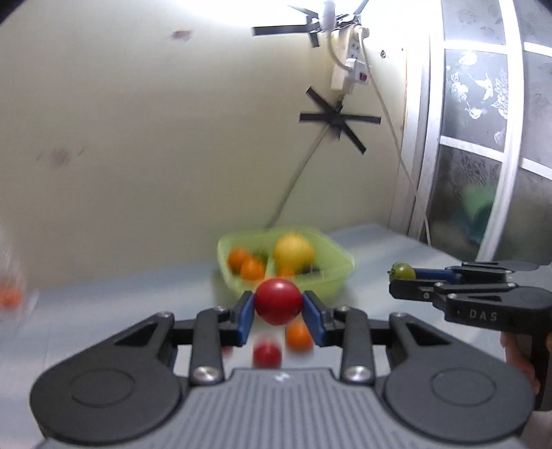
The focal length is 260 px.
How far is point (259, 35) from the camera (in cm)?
35.3
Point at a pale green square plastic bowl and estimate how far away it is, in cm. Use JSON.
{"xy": [334, 259], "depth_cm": 40.0}
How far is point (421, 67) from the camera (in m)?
0.515
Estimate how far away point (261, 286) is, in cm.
15.1
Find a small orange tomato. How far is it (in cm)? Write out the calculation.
Position in the image: (254, 268)
Endpoints: (241, 267), (265, 271)
Size in the image = √((265 − 241)² + (271 − 267)²) = 24 px
Real size ≈ 3.7 cm
Depth = focal length × real size / size in the image = 260 × 3.7 / 24 = 40.1 cm
